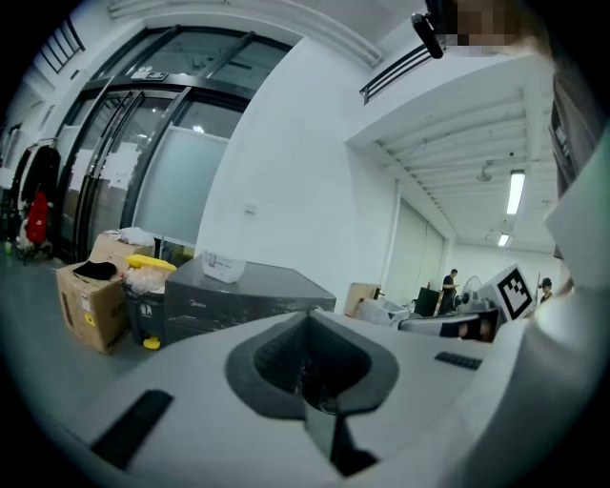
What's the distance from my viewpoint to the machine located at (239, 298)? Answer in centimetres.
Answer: 37.4 centimetres
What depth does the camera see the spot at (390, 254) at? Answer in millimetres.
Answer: 2039 millimetres
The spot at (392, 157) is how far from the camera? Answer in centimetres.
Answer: 179.9 centimetres
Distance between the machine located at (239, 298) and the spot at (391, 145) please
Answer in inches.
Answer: 95.0 inches
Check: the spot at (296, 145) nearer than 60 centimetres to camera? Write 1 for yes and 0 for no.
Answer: 0
